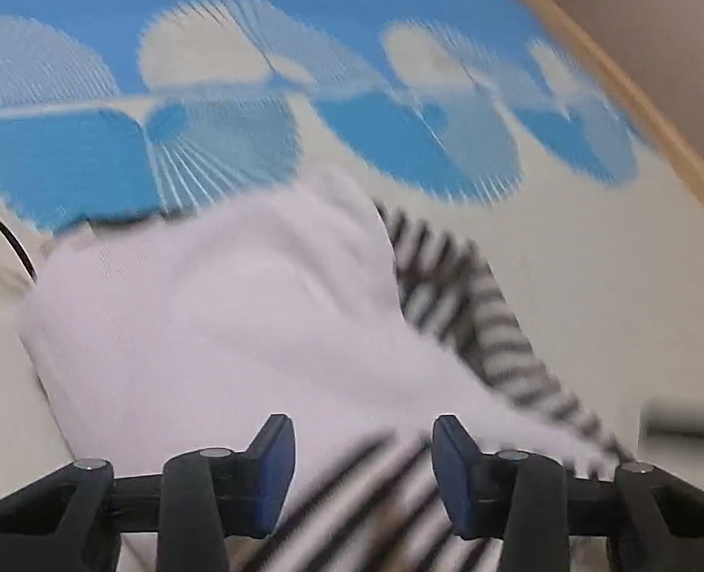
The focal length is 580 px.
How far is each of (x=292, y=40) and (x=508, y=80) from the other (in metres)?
0.300

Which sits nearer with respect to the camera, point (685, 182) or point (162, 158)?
point (162, 158)

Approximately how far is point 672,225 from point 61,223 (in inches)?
26.23

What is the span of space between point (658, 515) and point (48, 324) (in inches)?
9.35

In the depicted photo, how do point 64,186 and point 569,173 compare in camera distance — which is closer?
point 64,186

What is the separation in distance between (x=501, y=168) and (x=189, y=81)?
29.8 cm

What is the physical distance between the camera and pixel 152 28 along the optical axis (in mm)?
451

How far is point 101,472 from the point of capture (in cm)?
9.3

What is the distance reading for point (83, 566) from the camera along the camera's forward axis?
0.202ft

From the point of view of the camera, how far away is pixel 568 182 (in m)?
0.577

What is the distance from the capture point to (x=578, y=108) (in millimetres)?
729

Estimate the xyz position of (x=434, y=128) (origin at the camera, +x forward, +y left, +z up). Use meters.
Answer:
(0.524, -0.077, 0.148)

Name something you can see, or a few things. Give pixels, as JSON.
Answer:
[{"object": "small black-and-white striped garment", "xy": [259, 330]}]

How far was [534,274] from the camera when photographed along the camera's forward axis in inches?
17.77

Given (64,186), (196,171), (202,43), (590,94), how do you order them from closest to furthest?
(64,186)
(196,171)
(202,43)
(590,94)

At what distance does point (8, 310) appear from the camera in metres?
0.248

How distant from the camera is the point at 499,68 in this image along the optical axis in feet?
2.270

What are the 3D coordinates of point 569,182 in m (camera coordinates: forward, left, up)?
(0.579, -0.233, 0.112)
